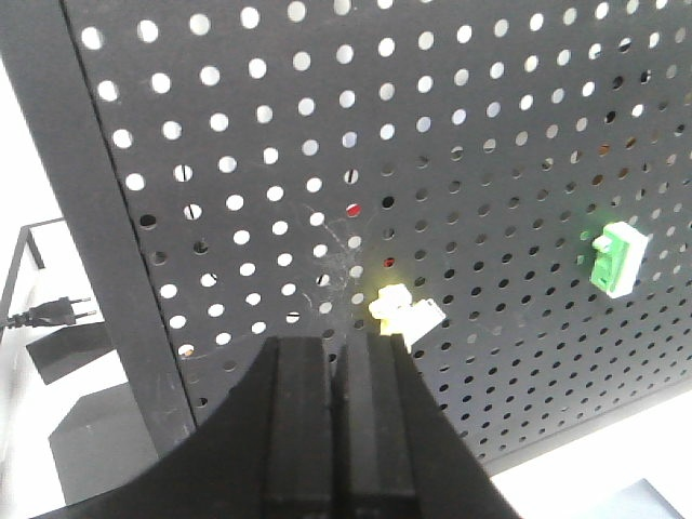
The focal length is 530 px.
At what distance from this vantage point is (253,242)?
0.213 m

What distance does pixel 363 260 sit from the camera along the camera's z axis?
0.235 metres

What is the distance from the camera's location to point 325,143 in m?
0.201

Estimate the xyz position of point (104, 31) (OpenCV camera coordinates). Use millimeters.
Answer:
(-69, -62, 162)

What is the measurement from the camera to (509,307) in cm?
28.2

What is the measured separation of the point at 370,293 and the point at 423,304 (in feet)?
0.081

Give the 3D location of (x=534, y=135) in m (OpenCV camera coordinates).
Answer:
(0.086, -0.043, 0.232)

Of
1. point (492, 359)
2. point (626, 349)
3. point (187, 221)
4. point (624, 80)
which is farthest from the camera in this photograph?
point (626, 349)

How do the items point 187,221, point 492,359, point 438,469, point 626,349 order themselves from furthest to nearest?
point 626,349
point 492,359
point 187,221
point 438,469

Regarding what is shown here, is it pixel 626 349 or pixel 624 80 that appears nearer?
pixel 624 80

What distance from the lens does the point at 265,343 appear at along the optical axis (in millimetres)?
102

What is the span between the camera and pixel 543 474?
1.222 ft

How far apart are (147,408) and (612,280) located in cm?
23.5

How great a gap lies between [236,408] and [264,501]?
0.067ft

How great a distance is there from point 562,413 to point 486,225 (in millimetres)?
184

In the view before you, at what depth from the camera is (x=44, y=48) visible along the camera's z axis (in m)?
0.159

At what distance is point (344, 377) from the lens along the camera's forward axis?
9.3cm

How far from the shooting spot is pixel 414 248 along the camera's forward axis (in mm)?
241

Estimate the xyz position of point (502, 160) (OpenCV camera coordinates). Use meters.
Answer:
(0.073, -0.033, 0.232)

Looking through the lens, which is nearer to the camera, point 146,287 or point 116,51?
point 116,51

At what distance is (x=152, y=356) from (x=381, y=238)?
107mm

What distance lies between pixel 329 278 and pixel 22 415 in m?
0.335

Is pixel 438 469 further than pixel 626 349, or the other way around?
pixel 626 349
